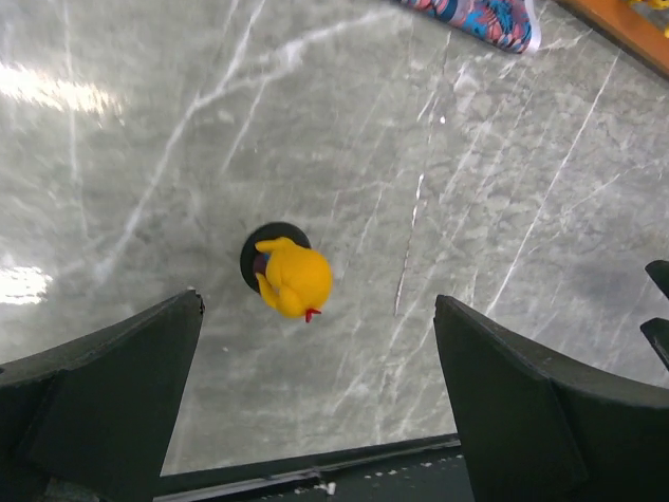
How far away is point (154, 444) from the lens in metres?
0.11

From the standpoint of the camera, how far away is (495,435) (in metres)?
0.09

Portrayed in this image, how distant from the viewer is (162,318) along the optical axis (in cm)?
11.5

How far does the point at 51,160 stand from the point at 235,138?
90mm

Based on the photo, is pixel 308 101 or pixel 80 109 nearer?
pixel 80 109

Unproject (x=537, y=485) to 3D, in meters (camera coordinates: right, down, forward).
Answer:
(0.037, 0.043, 0.075)

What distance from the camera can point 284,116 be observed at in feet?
0.81

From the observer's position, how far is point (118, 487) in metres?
0.09

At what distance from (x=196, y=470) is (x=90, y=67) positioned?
236mm

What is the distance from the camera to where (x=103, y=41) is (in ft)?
0.65

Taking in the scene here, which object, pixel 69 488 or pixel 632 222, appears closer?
pixel 69 488

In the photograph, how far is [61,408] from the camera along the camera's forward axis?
7.3 cm

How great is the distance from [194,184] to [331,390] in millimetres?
170

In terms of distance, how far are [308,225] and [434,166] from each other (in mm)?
110

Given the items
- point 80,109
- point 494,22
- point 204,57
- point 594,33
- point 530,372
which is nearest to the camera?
point 530,372

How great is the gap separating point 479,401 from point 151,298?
18.6 centimetres

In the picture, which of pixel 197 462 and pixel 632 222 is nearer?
pixel 197 462

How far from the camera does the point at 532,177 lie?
35.8cm

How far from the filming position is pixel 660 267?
317 mm

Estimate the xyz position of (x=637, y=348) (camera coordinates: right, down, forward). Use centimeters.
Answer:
(37.5, 12.0, 50.6)

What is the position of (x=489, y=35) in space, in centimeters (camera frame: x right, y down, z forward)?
(11.0, -15.3, 29.2)

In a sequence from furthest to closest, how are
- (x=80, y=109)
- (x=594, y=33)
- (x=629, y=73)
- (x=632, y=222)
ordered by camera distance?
(x=632, y=222)
(x=629, y=73)
(x=594, y=33)
(x=80, y=109)

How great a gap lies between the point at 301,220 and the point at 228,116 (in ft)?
0.24
